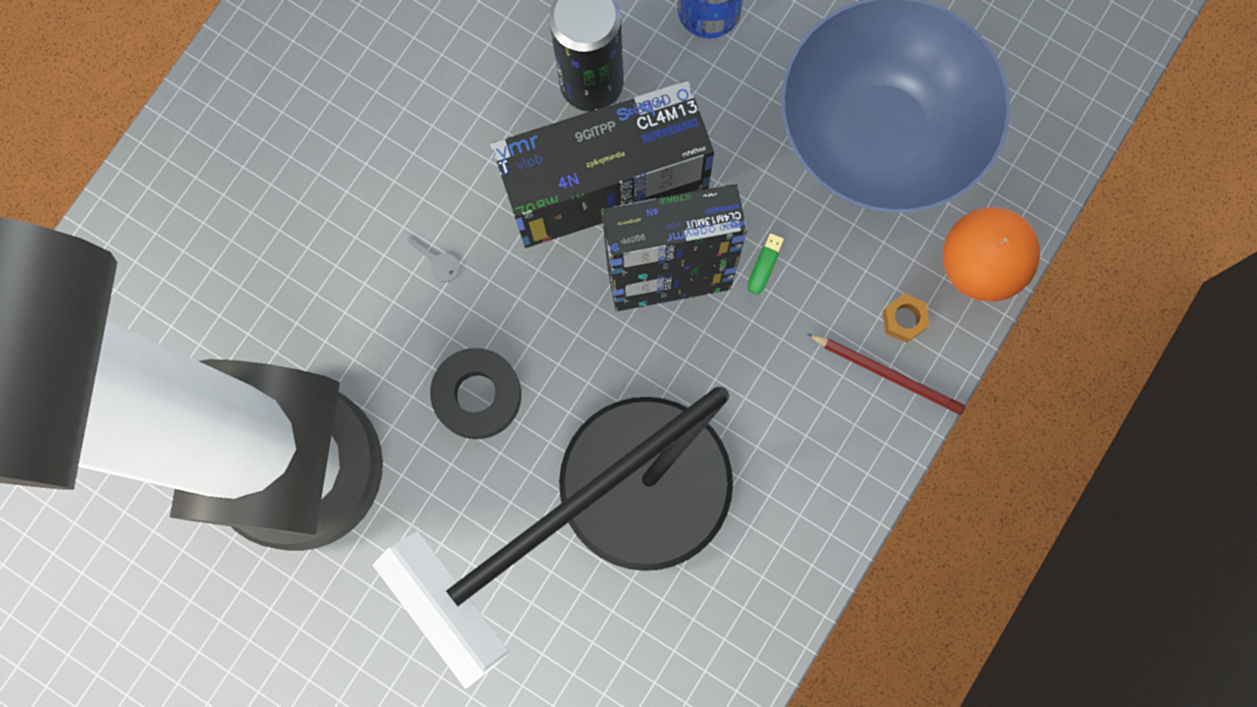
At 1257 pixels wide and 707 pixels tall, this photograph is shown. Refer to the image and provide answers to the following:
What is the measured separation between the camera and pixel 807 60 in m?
1.094

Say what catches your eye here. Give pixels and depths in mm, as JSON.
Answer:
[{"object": "plug", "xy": [764, 264], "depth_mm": 1093}, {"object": "bowl", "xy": [895, 105], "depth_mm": 1123}]

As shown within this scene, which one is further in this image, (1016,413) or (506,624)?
(1016,413)

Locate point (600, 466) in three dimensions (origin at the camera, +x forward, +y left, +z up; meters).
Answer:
(1.057, 0.022, -0.088)

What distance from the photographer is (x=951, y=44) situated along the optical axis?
1098 mm

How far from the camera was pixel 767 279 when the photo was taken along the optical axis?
109.3 cm

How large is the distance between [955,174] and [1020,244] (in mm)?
87

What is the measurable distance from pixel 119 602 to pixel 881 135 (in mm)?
708

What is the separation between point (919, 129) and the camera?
111.9cm

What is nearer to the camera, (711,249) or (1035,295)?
(711,249)

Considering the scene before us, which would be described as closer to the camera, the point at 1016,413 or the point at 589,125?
the point at 589,125

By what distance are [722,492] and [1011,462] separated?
1052mm

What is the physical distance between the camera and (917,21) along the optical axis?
1.096 metres

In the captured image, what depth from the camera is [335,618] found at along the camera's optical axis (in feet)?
3.466

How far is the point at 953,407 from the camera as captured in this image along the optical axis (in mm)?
1073

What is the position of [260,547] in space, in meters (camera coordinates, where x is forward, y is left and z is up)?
(1.067, 0.287, -0.151)

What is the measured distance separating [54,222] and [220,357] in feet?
3.709

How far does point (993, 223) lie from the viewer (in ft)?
3.415
